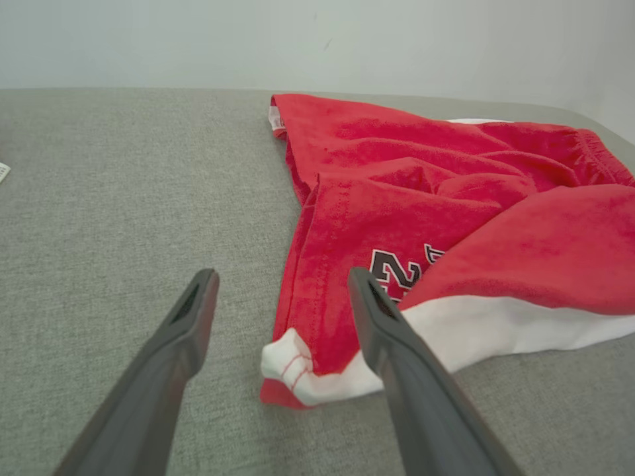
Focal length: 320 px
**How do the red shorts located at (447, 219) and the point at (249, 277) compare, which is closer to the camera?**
point at (249, 277)

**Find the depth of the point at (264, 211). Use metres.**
0.203

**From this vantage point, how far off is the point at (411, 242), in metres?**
0.190

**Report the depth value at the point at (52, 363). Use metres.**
0.117

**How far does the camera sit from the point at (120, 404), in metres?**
0.057

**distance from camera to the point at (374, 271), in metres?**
0.178

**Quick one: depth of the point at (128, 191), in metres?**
0.189

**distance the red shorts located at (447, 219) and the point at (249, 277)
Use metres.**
0.118

